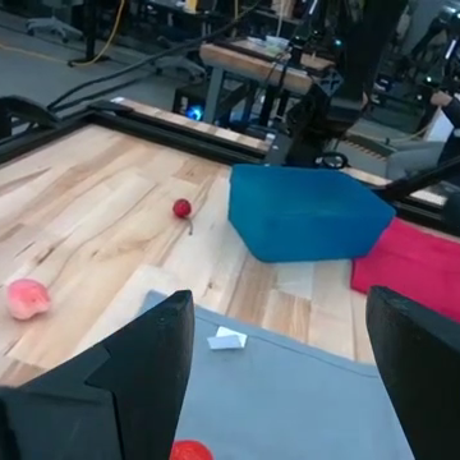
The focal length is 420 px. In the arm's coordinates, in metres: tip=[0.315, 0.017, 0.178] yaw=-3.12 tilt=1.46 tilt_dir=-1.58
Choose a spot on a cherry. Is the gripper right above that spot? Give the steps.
Cherry: pixel (182, 208)
Going straight down, the gripper lands: below the picture
Error right in the picture ~ -0.047 m
Error up in the picture ~ 0.375 m
Picture right, in the arm's axes = (cos(yaw), sin(yaw)) = (cos(-3.12), sin(-3.12)) = (-1.000, -0.022)
Picture up, in the arm's axes = (-sin(yaw), cos(yaw)) = (0.022, -1.000)
Move = error right * picture right + error up * picture up = -0.047 * (-1.000, -0.022) + 0.375 * (0.022, -1.000) = (0.055, -0.374) m
Target = tip + move = (0.315, 0.017) + (0.055, -0.374) = (0.370, -0.357) m
Distance to move = sqrt(0.055**2 + (-0.374)**2) = 0.378 m
Lined up (within 0.02 m)? 0.378 >= 0.02, so no
